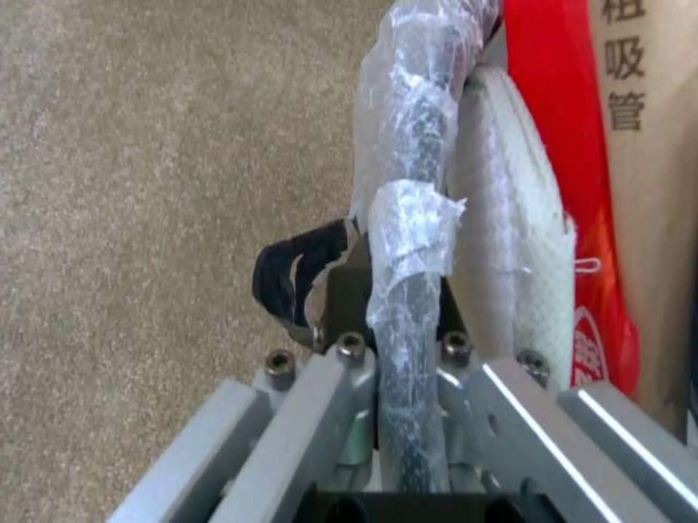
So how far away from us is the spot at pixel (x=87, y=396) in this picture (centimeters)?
27.7 centimeters
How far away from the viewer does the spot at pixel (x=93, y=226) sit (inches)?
12.1 inches
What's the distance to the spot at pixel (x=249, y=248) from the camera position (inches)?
13.4 inches
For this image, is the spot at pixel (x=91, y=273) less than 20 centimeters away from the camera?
no
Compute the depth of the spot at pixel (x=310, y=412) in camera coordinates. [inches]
3.1 inches
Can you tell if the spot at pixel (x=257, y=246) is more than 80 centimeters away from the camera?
no
